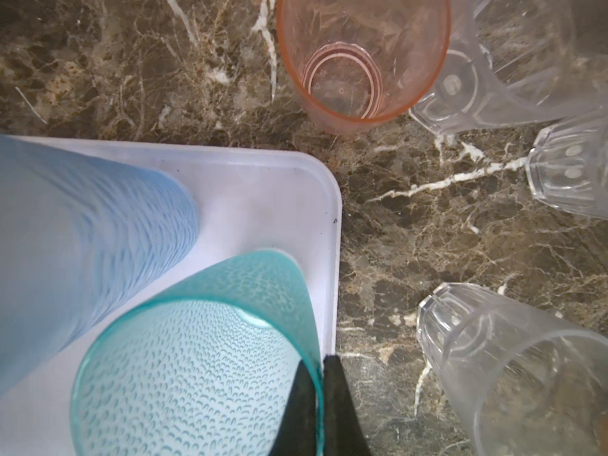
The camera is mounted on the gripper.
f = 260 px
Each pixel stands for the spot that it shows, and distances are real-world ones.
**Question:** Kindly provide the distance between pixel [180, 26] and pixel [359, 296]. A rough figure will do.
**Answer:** 22 cm

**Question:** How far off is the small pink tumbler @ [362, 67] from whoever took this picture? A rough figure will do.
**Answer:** 18 cm

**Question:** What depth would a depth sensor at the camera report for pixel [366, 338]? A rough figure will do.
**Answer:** 21 cm

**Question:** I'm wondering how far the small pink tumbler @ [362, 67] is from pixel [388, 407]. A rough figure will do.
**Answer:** 26 cm

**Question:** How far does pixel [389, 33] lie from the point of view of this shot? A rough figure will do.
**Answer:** 17 cm

